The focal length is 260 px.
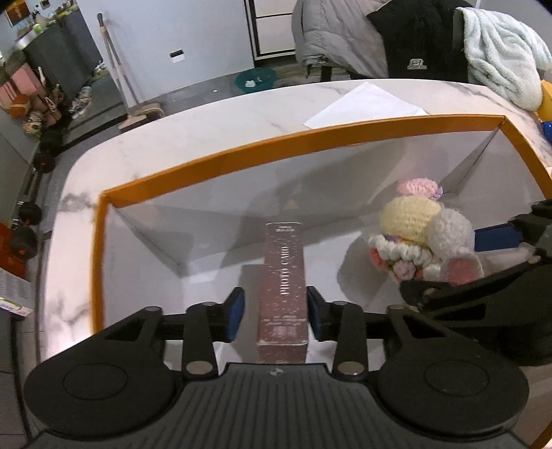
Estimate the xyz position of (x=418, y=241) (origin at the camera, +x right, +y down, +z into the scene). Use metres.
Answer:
(0.089, 0.007, 0.140)

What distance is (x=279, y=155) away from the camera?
126mm

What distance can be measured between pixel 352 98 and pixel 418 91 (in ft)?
0.387

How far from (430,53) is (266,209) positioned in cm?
71.2

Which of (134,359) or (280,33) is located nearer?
(134,359)

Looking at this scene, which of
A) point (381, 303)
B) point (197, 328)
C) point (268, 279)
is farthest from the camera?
point (381, 303)

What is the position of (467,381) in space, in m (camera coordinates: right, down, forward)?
(0.049, 0.038, 0.042)

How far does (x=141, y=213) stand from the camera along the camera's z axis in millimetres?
130

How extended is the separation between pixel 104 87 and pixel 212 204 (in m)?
2.363

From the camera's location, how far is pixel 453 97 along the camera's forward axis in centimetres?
28.4

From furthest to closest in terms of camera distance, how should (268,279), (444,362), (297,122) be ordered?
1. (297,122)
2. (268,279)
3. (444,362)

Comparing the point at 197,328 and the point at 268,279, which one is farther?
the point at 268,279

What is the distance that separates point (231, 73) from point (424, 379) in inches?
70.94

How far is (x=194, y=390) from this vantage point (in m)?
0.051

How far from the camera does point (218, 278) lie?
0.657ft

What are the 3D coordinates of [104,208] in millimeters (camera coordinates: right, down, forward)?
(-84, -11, 108)

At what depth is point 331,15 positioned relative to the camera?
1.705 ft

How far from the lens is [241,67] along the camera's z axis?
1447mm

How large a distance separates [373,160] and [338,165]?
0.083ft

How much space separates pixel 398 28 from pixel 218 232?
2.347 ft

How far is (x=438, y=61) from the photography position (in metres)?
0.482

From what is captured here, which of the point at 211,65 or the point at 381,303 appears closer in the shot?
the point at 381,303

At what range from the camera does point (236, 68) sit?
1.441 meters
